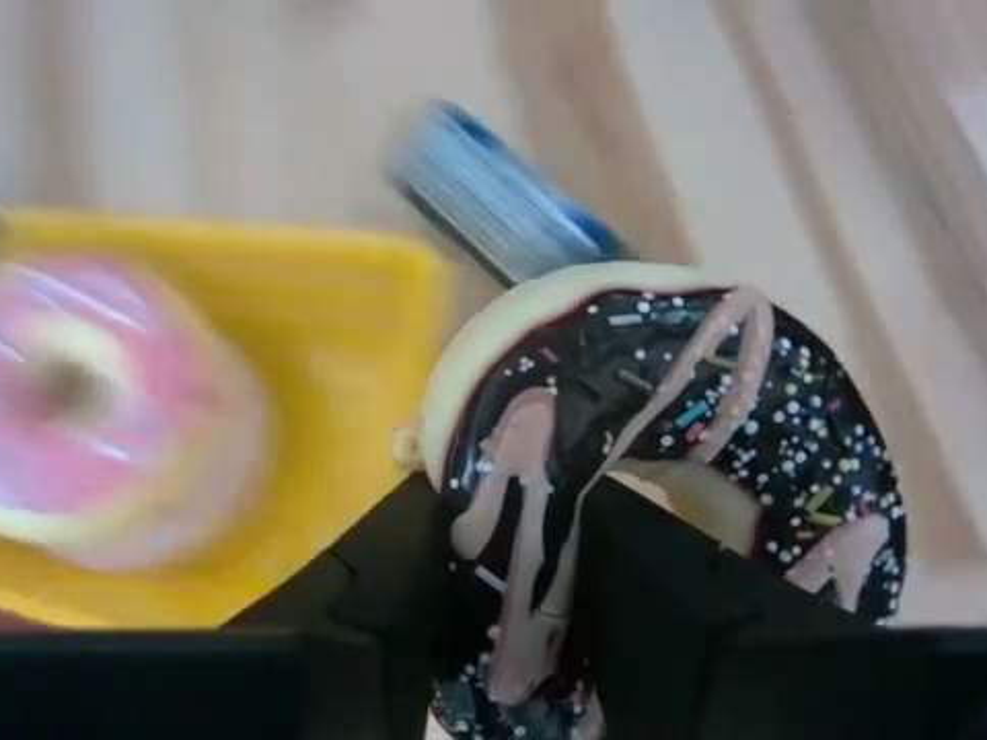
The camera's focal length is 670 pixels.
Would the chocolate-iced donut near (636, 366) need a longer hook than the pink-iced donut near (93, 412) to pull it in to the camera?
No
Were both items moved onto the same ray from the camera without changing their distances, which would be the occluder, the pink-iced donut near (93, 412) or the chocolate-iced donut near (636, 366)?
The chocolate-iced donut
Which way would a fan aimed from the pink-iced donut near (93, 412) at the chocolate-iced donut near (636, 366) push the air, right or left as seen by the camera?
Right
After a left-right flip of the picture, where would the pink-iced donut near (93, 412) sit relative to the chocolate-iced donut near (636, 366): right or left?
Right
